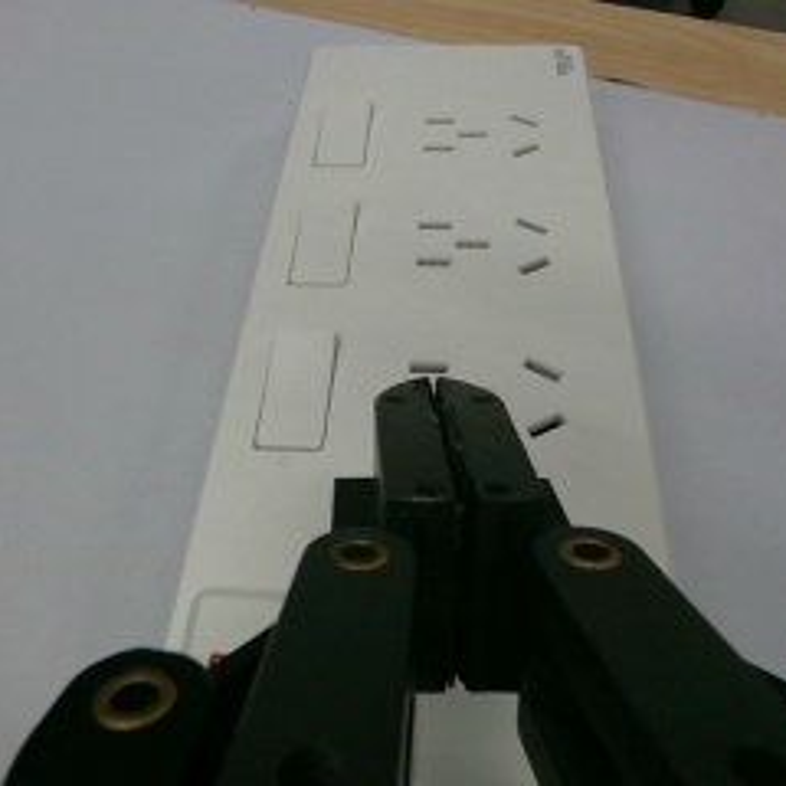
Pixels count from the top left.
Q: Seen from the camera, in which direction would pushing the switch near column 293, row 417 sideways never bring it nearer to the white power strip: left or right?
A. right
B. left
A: B. left
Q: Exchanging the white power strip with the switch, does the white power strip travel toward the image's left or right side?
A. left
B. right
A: A. left
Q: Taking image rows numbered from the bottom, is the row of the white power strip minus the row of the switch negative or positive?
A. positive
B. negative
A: A. positive
